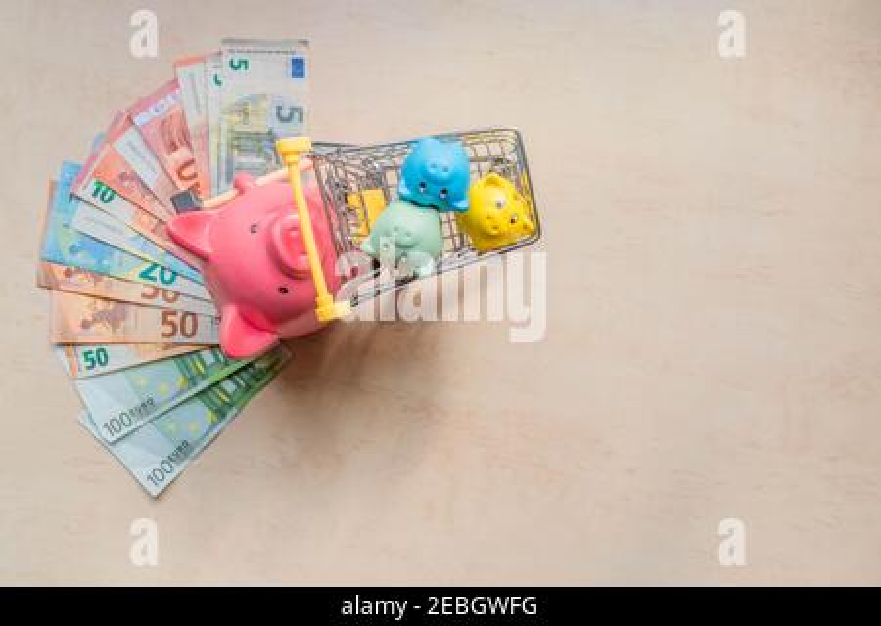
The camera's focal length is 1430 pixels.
- Are the camera and the yellow piggy bank at column 496, row 214 more than 530 millimetres apart?
- yep
- Is the pink piggy bank at column 259, row 263 in excess of 1200 millimetres from the lens?
- nope
- Estimate the distance between the camera and the wire mesh basket at column 378, row 188.
- 892 millimetres
